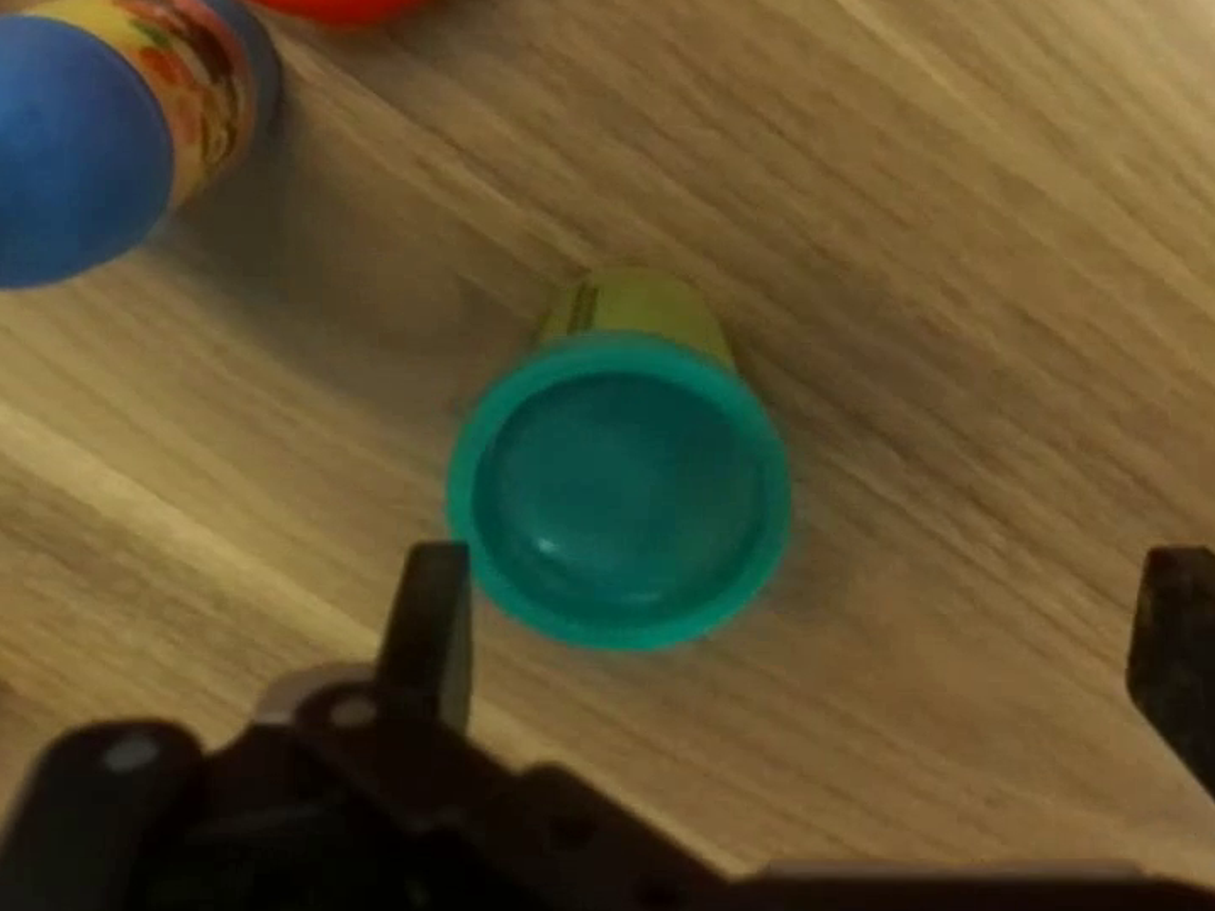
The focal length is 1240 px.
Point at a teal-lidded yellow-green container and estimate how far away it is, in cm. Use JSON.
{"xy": [615, 475], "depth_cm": 18.6}
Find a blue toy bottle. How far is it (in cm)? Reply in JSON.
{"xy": [80, 107], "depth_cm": 15.0}
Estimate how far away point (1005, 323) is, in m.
0.22
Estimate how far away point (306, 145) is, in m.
0.22
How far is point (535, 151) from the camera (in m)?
0.21
